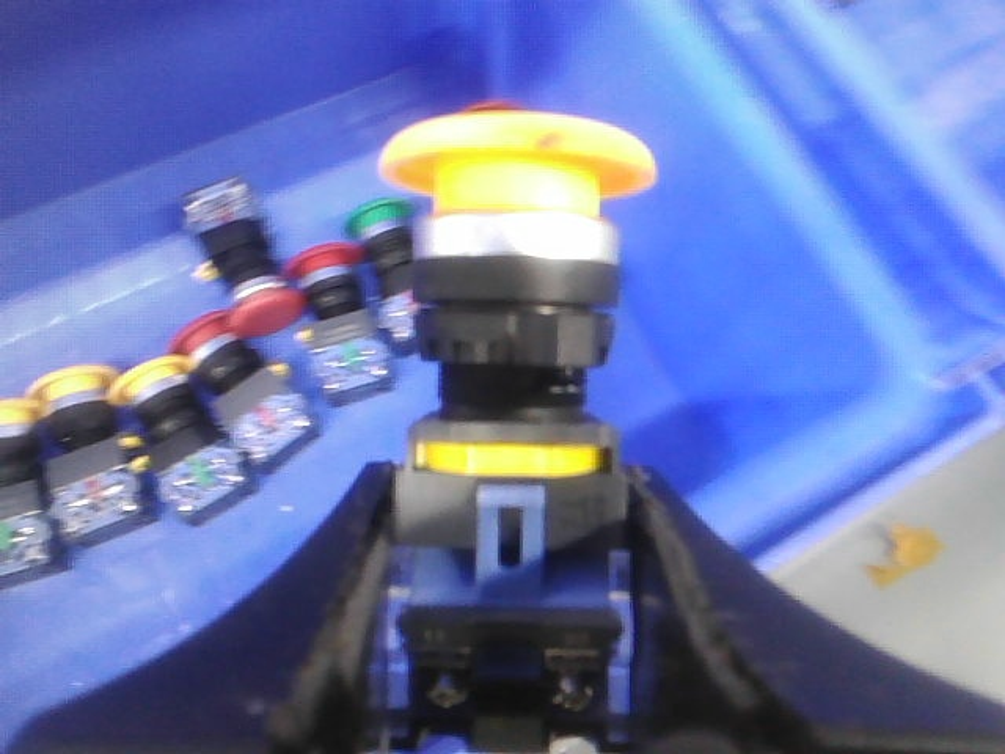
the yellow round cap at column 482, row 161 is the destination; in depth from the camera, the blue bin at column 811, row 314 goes closer
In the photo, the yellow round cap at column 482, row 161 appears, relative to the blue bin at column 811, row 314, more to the left.
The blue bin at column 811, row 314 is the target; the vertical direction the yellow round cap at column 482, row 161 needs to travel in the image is down.
